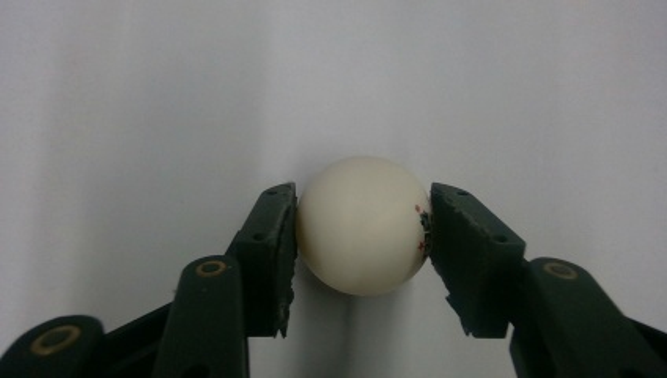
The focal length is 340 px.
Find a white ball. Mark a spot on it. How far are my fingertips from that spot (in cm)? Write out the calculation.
Where the fingertips would meet: at (362, 211), depth ≈ 11.4 cm
White ball: at (364, 207), depth ≈ 7.8 cm
Forward = object depth - fingertip depth = 7.8 - 11.4 = -3.6 cm
Right of the fingertips ≈ -0.3 cm
Down from the fingertips ≈ -0.3 cm
Straight-line distance = √(forward² + right² + down²) = √((-3.6)² + (-0.3)² + (-0.3)²) = 3.6 cm
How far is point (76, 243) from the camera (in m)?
0.12
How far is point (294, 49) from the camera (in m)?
0.13
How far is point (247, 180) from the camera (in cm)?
12.5
